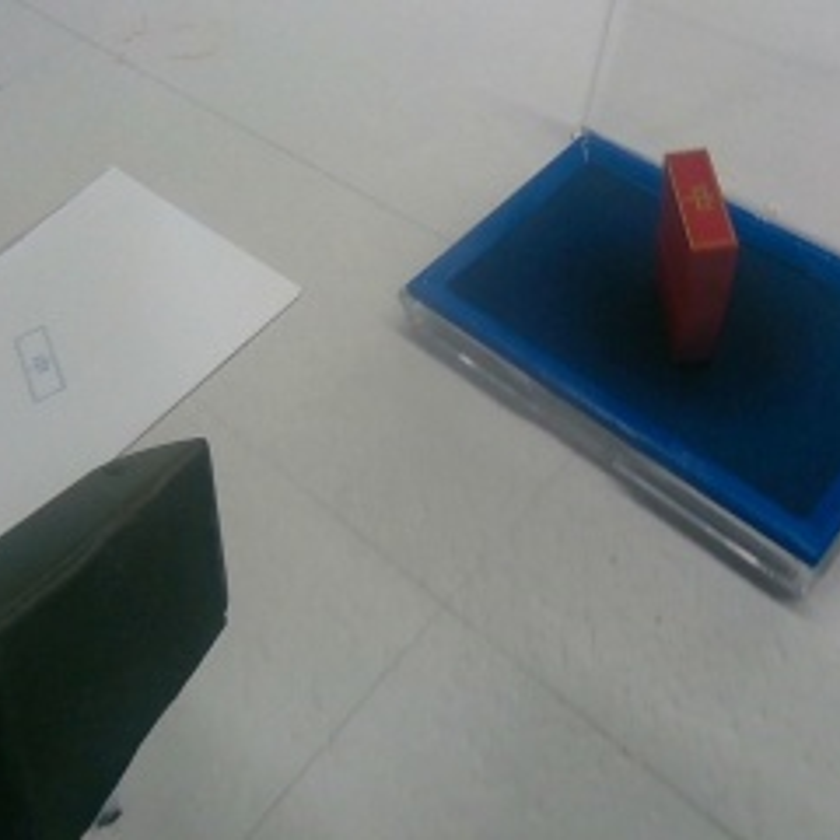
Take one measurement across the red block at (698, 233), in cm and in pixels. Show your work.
Actual size ~ 5.2 cm
Edges: (698, 148), (698, 362)
Size in pixels = 362 - 148 = 214 px
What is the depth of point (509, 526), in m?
0.195
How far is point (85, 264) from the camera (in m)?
0.258
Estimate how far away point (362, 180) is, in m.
0.268
